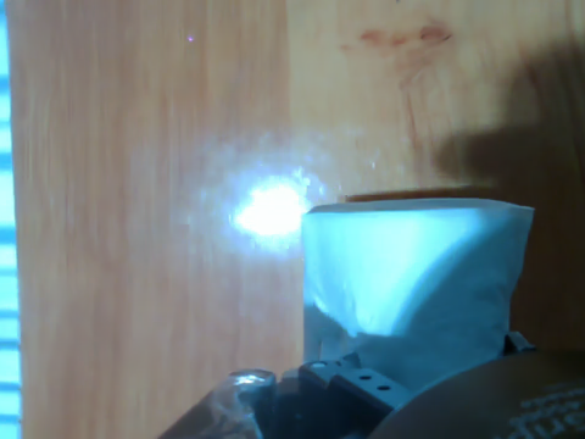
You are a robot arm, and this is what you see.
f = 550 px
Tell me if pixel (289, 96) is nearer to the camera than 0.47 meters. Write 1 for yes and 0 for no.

1

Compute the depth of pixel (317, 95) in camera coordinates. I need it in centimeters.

Looks like 31.6 centimeters.

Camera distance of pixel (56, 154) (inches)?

Its depth is about 13.1 inches.

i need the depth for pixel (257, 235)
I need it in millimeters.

323 millimeters, roughly.

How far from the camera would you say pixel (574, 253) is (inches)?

It's roughly 12.0 inches from the lens.

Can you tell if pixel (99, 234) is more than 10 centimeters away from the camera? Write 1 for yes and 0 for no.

1

